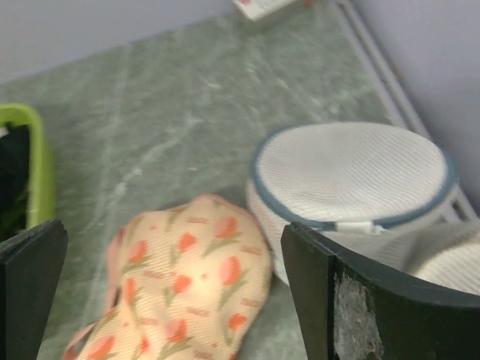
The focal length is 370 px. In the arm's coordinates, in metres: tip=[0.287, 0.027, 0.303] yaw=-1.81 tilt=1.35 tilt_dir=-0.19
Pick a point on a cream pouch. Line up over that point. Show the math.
Cream pouch: at (479, 267)
Spot straight below the gripper: (236, 315)
Gap right in the image ≈ 0.192 m
Gap up in the image ≈ 0.019 m
Image right, in the arm's axes = (cos(yaw), sin(yaw)) = (cos(-1.81), sin(-1.81)) = (-0.237, -0.972)
Image up, in the arm's axes = (-sin(yaw), cos(yaw)) = (0.972, -0.237)
Move = gap right × image right + gap up × image up = 0.192 × (-0.237, -0.972) + 0.019 × (0.972, -0.237) = (-0.027, -0.191) m
Target = tip + move = (0.287, 0.027) + (-0.027, -0.191) = (0.260, -0.164) m
Distance to move = √((-0.027)² + (-0.191)²) = 0.193 m
Lined up before the move (within 0.02 m)? 0.193 ≥ 0.02, so no
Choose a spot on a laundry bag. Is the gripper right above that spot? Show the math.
Laundry bag: at (351, 171)
Spot straight below the gripper: (236, 315)
Gap right in the image ≈ 0.111 m
Gap up in the image ≈ 0.097 m
Image right, in the arm's axes = (cos(yaw), sin(yaw)) = (cos(-1.81), sin(-1.81)) = (-0.237, -0.972)
Image up, in the arm's axes = (-sin(yaw), cos(yaw)) = (0.972, -0.237)
Move = gap right × image right + gap up × image up = 0.111 × (-0.237, -0.972) + 0.097 × (0.972, -0.237) = (0.068, -0.131) m
Target = tip + move = (0.287, 0.027) + (0.068, -0.131) = (0.355, -0.104) m
Distance to move = √(0.068² + (-0.131)²) = 0.148 m
Lined up (within 0.02 m)? 0.148 ≥ 0.02, so no
